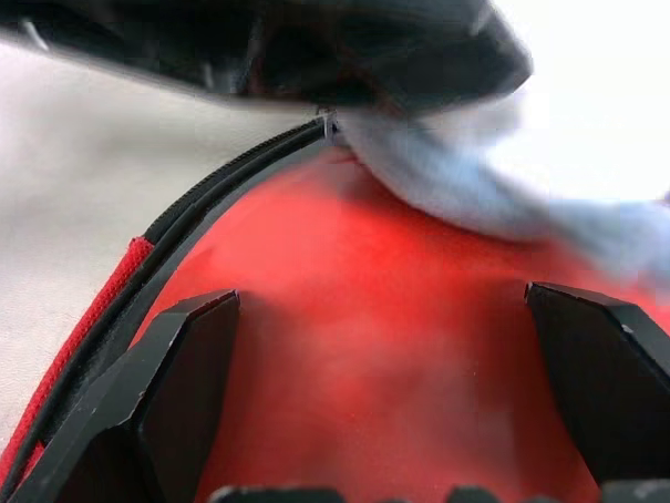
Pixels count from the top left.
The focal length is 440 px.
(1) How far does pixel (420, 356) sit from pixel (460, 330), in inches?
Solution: 0.4 inches
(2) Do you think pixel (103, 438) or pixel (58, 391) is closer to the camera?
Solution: pixel (103, 438)
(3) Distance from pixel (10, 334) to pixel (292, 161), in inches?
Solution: 3.6 inches
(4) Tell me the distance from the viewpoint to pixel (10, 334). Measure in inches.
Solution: 4.6 inches
